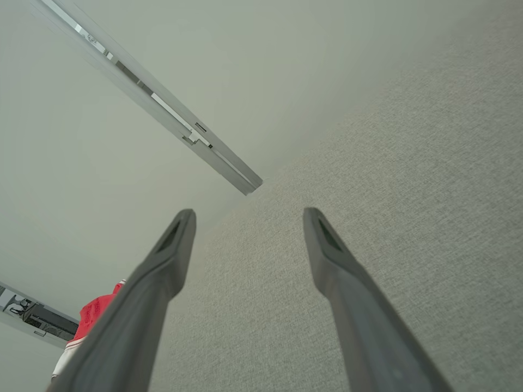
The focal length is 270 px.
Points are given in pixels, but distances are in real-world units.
The vector from the spot at (462,38) to the spot at (27,345) has a length of 129.8 centimeters.
Measured from the camera, the spot at (27,345) is 78.1 centimeters away.
The spot at (200,174) sits 79.6 centimeters from the camera.
The range from the camera to the spot at (462,38) is 35.7 centimeters.
The camera is separated from the spot at (141,90) by 66.9 centimeters.
Of the spot at (333,364) and the spot at (70,89), the one sitting further away is the spot at (70,89).
Going straight from the spot at (200,174) to the spot at (70,89) covers 40.5 centimeters.
